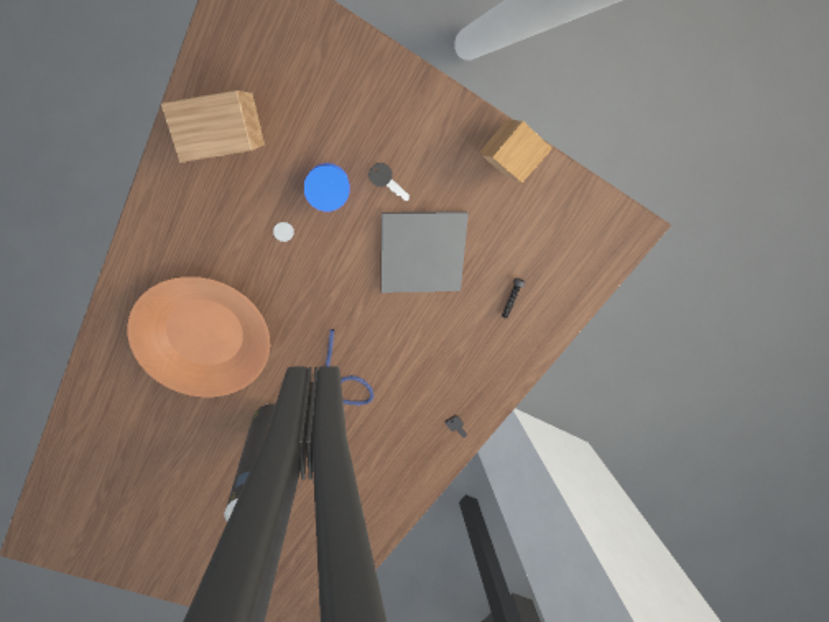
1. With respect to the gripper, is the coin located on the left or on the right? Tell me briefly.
Hmm, left.
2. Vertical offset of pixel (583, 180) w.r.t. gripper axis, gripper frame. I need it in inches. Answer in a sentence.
Nudge it 0.3 inches up.
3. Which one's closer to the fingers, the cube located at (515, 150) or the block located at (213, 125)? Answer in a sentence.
The block is the closer one.
